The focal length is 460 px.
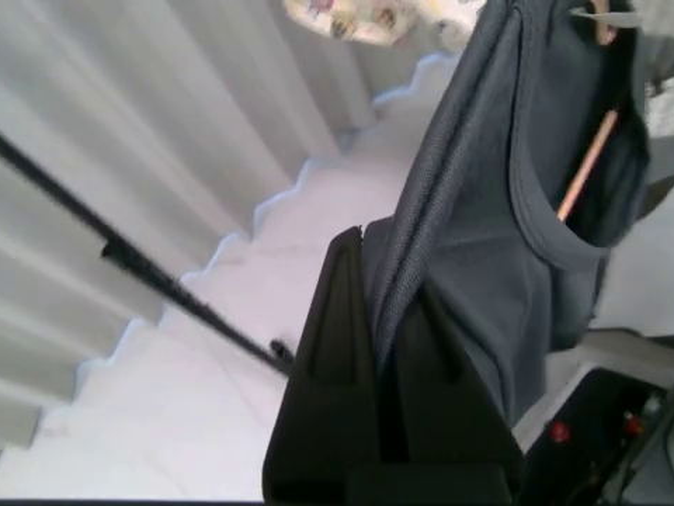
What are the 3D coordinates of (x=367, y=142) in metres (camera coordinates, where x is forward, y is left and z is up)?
(1.595, -0.105, 0.384)

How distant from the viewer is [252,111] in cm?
136.0

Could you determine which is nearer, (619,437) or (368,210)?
(619,437)

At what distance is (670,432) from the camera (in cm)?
34.5

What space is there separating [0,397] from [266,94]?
1.213 meters

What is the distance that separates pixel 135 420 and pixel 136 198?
25.95 inches

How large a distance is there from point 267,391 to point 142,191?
666 mm

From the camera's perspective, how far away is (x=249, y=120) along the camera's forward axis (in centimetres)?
135.8

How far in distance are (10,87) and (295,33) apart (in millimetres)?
711

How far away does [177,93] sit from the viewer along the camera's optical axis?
1.206 meters

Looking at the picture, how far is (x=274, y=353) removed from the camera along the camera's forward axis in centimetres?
125.2

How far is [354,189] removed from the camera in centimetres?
151.7

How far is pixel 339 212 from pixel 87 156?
0.740 m

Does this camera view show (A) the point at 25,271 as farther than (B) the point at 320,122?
No

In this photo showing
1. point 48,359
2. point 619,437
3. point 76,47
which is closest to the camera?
point 619,437

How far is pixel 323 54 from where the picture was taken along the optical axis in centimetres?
136.1

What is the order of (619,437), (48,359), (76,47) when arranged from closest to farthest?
1. (619,437)
2. (76,47)
3. (48,359)

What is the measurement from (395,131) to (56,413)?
1460mm

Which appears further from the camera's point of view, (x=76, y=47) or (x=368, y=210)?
(x=368, y=210)

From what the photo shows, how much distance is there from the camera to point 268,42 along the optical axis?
123.9cm

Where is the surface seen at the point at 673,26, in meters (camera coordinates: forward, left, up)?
(0.993, -0.728, 0.492)

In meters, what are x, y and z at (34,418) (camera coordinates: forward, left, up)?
(1.427, 0.976, -0.533)

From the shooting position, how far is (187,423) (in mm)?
1274
